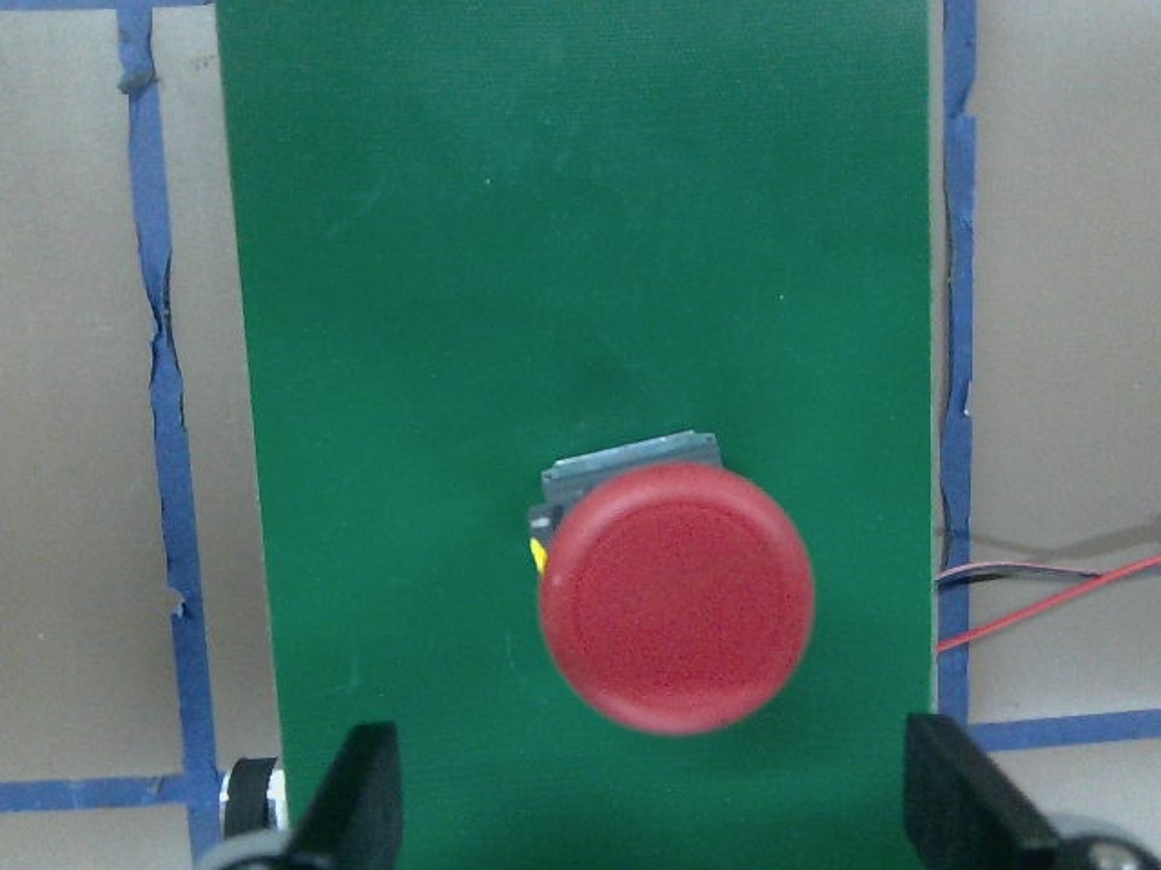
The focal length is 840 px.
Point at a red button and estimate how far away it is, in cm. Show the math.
Pixel: (675, 584)
Endpoints: (541, 599), (813, 599)
Apparent size = 813 - 541 = 272 px
Physical size ≈ 4.7 cm
Distance = focal length * physical size / apparent size = 840 * 4.7 / 272 = 14.5 cm
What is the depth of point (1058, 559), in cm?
26.7
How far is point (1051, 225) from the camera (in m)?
0.256
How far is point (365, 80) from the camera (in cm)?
17.4
